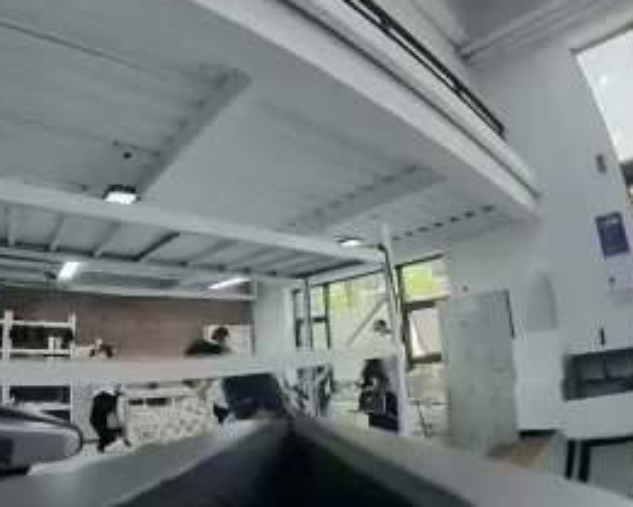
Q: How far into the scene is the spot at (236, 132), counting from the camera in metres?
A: 2.35
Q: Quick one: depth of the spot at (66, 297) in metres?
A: 4.64
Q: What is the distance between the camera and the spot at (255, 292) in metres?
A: 6.08
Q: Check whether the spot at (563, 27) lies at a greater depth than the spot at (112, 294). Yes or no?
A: no
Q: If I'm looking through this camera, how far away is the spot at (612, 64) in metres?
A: 3.56
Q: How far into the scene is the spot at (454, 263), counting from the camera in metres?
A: 4.76
